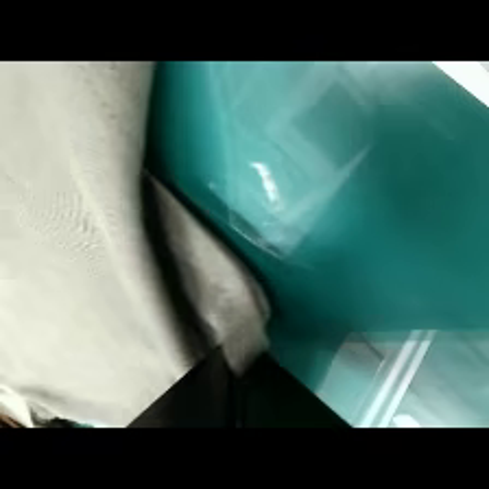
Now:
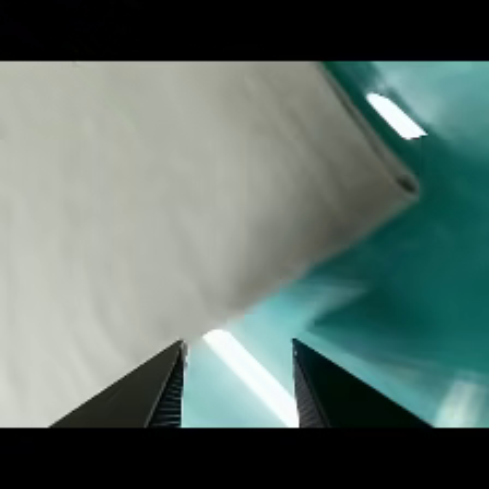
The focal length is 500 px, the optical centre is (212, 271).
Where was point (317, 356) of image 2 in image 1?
on the gripper
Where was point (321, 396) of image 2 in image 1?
on the gripper
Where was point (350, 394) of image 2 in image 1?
on the gripper
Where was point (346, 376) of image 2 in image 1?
on the gripper
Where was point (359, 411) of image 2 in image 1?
on the gripper
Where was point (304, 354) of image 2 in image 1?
on the gripper
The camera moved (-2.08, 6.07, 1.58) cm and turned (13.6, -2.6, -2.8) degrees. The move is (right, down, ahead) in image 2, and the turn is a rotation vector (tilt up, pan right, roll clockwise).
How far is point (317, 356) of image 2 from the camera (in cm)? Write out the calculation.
Same point in image 1: it moves with the camera, so can't triangulate
Estimated depth ~ 17.4 cm
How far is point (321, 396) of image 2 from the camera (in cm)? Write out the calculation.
Same point in image 1: it moves with the camera, so can't triangulate
Estimated depth ~ 15.0 cm
